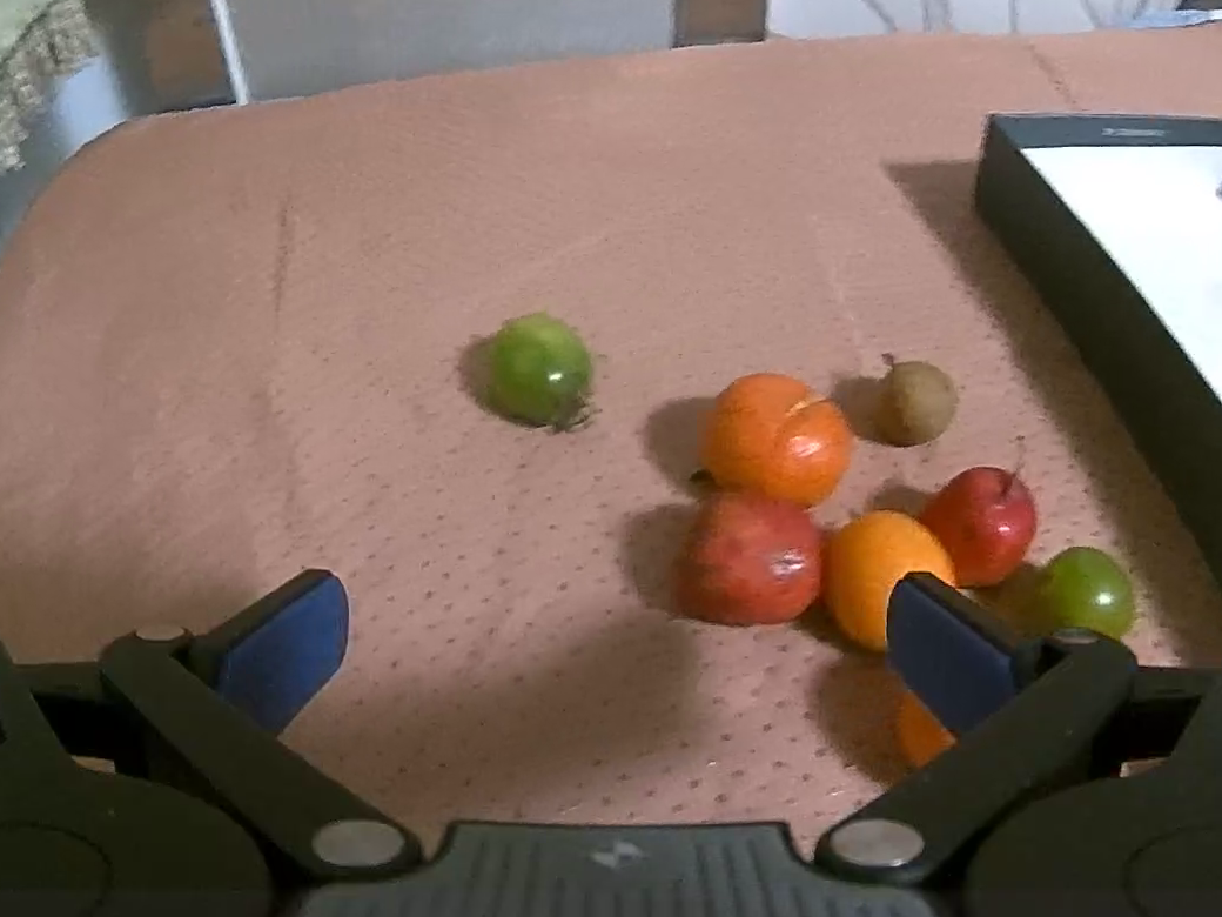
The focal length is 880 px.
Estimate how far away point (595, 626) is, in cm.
21.4
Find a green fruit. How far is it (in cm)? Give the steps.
Pixel: (539, 357)
Endpoints: (538, 425), (543, 315)
Size in pixels = sqrt((543 - 538)^2 + (425 - 315)^2) = 110 px
True size: about 3.3 cm
Distance from the camera = focal length * true size / size in pixels = 880 * 3.3 / 110 = 26.4 cm
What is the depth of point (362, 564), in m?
0.228
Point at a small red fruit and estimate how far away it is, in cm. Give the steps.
Pixel: (754, 554)
Endpoints: (680, 558), (821, 558)
Size in pixels = 821 - 680 = 141 px
True size: about 3.4 cm
Distance from the camera = focal length * true size / size in pixels = 880 * 3.4 / 141 = 21.2 cm
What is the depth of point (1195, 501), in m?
0.222
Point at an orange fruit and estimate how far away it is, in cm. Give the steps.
Pixel: (774, 437)
Endpoints: (707, 421), (851, 453)
Size in pixels = sqrt((851 - 707)^2 + (453 - 421)^2) = 148 px
True size: about 3.9 cm
Distance from the camera = focal length * true size / size in pixels = 880 * 3.9 / 148 = 23.2 cm
